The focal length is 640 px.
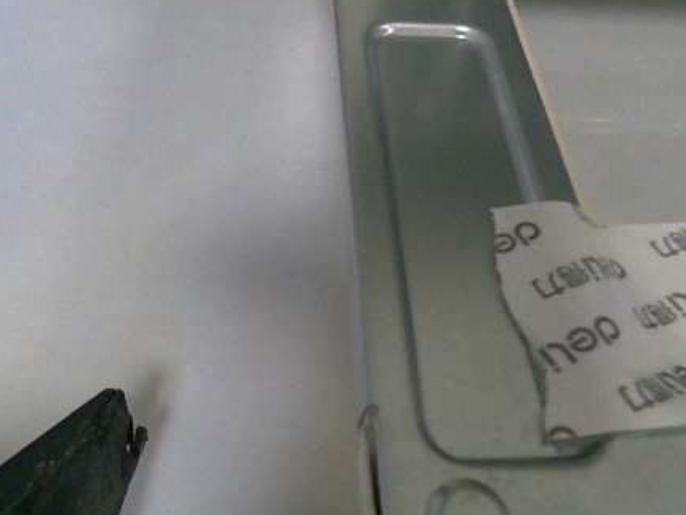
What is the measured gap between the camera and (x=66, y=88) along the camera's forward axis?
0.16 m

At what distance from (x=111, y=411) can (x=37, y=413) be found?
3.4 cm

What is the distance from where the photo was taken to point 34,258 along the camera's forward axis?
0.13 m

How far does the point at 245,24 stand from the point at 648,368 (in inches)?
5.75

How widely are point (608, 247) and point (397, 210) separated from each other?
1.09 inches

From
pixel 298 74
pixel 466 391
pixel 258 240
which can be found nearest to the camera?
pixel 466 391

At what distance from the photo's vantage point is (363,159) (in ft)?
0.30

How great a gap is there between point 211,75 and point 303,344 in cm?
8.1

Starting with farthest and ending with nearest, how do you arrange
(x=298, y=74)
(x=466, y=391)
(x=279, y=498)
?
(x=298, y=74) → (x=279, y=498) → (x=466, y=391)

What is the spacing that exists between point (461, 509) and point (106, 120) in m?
0.13

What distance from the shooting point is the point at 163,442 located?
11.0cm

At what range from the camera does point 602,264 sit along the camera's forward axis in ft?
0.26

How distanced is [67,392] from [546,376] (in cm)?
8.6

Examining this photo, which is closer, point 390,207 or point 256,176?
point 390,207

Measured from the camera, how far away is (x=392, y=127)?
0.10 metres

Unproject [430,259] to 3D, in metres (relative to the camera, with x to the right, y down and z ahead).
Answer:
(0.011, 0.000, 0.082)

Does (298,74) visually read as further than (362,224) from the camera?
Yes

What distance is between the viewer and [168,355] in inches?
4.71

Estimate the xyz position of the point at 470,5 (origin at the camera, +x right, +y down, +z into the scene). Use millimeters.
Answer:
(24, -47, 121)

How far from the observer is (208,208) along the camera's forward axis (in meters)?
0.14

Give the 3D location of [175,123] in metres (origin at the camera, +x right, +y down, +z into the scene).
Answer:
(-0.041, -0.033, 0.154)

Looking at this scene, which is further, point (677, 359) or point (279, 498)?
point (279, 498)

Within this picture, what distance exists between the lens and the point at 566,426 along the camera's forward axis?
0.221 feet
